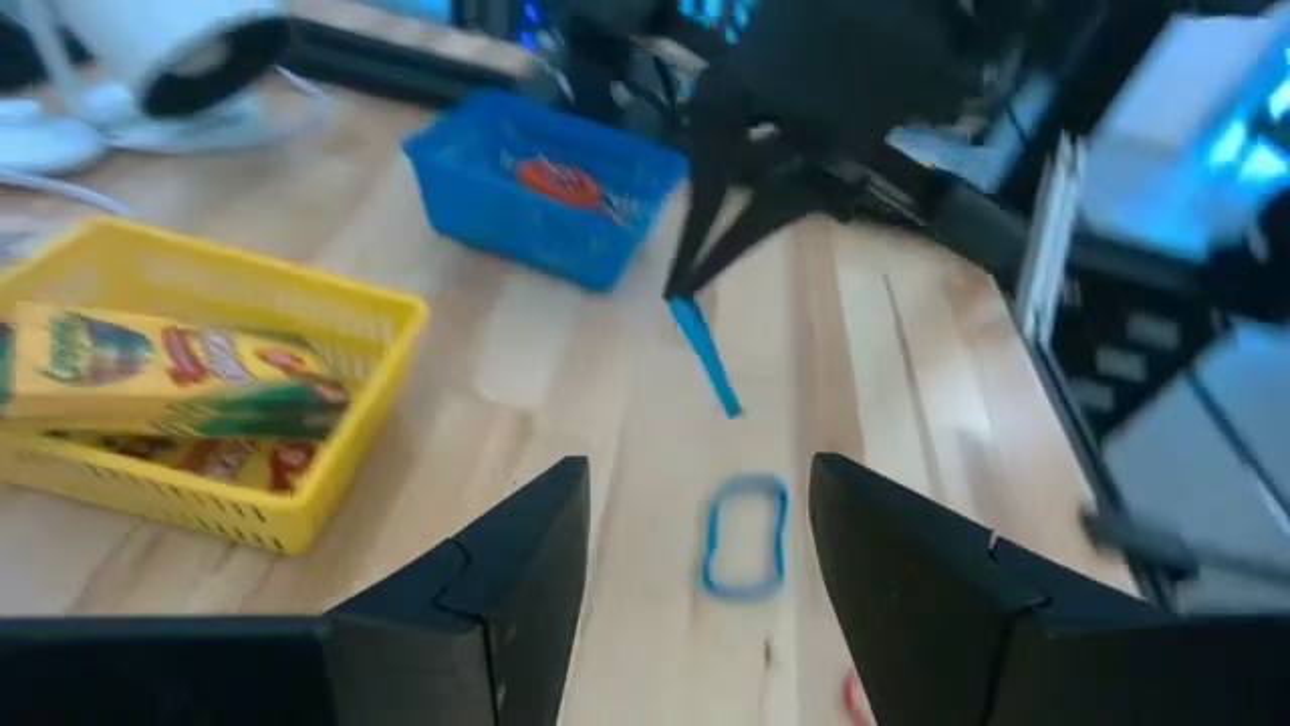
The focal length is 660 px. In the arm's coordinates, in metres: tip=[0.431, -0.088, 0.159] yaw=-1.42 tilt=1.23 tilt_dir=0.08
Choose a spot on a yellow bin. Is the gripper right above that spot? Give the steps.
Yellow bin: pixel (123, 265)
Going straight down, the gripper lands: below the picture
Error right in the picture ≈ -0.227 m
Error up in the picture ≈ 0.177 m
Picture right, in the arm's axes = (cos(yaw), sin(yaw)) = (cos(-1.42), sin(-1.42)) = (0.150, -0.989)
Picture up, in the arm's axes = (-sin(yaw), cos(yaw)) = (0.989, 0.150)
Move = error right · picture right + error up · picture up = -0.227 · (0.150, -0.989) + 0.177 · (0.989, 0.150) = (0.141, 0.251) m
Goal = tip + move = (0.431, -0.088) + (0.141, 0.251) = (0.572, 0.163) m
Length of the move = √(0.141² + 0.251²) = 0.288 m
Lined up (within 0.02 m)? 0.288 ≥ 0.02, so no
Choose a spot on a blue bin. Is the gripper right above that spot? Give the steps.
Blue bin: pixel (504, 138)
Going straight down, the gripper lands: below the picture
Error right in the picture ≈ -0.096 m
Error up in the picture ≈ 0.395 m
Picture right, in the arm's axes = (cos(yaw), sin(yaw)) = (cos(-1.42), sin(-1.42)) = (0.150, -0.989)
Picture up, in the arm's axes = (-sin(yaw), cos(yaw)) = (0.989, 0.150)
Move = error right · picture right + error up · picture up = -0.096 · (0.150, -0.989) + 0.395 · (0.989, 0.150) = (0.376, 0.154) m
Goal = tip + move = (0.431, -0.088) + (0.376, 0.154) = (0.807, 0.066) m
Length of the move = √(0.376² + 0.154²) = 0.406 m
Lined up (within 0.02 m)? 0.406 ≥ 0.02, so no
